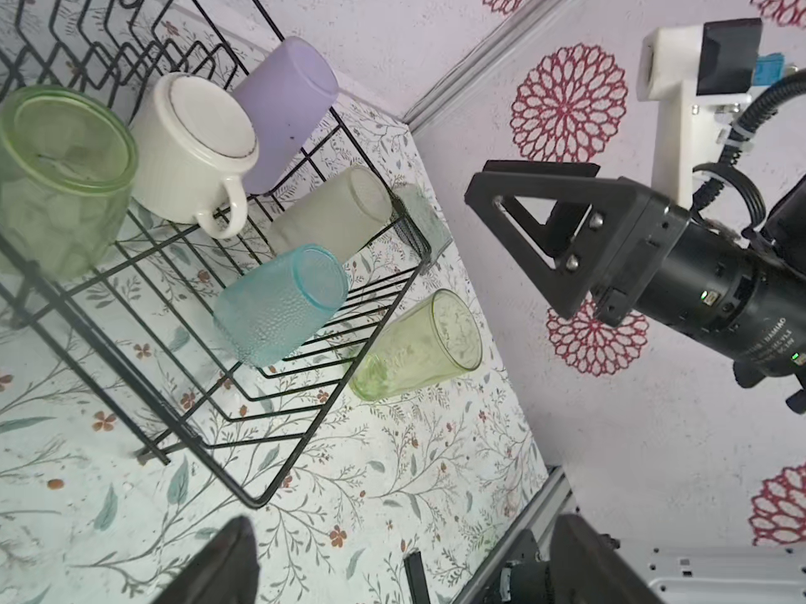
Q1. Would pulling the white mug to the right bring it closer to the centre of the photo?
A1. yes

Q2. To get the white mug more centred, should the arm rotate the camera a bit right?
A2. no

